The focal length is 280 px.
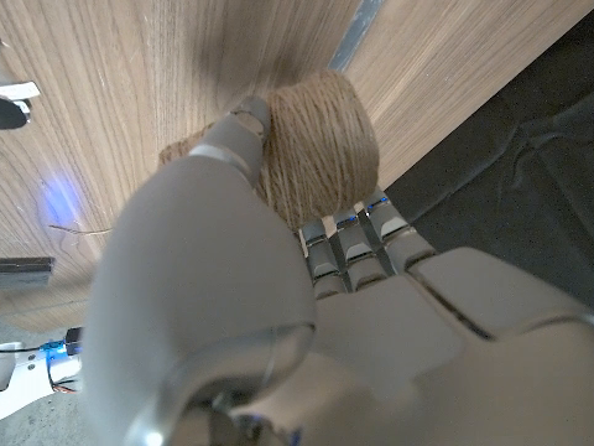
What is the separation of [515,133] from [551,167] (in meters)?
0.060

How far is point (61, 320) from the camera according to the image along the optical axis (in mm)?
678

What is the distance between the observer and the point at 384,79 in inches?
11.92

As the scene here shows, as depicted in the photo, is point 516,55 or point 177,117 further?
point 516,55

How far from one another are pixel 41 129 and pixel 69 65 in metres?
0.070

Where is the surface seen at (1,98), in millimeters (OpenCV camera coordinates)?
(-211, -81, 193)

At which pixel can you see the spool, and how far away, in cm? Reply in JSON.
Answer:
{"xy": [327, 124], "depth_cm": 12.0}

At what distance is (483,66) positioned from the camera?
33.1 centimetres

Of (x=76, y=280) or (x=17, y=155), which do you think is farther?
(x=76, y=280)

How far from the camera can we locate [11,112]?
203 millimetres

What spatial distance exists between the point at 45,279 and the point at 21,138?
29.5 centimetres

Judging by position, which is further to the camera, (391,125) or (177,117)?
(391,125)

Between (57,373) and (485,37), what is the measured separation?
663 mm

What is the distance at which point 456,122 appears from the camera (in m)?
0.420

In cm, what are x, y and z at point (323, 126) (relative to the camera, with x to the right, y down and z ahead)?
(1.1, -3.8, 12.0)

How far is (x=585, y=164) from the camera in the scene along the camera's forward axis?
30.4cm

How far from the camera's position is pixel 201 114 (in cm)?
26.6

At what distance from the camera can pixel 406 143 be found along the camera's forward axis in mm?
430
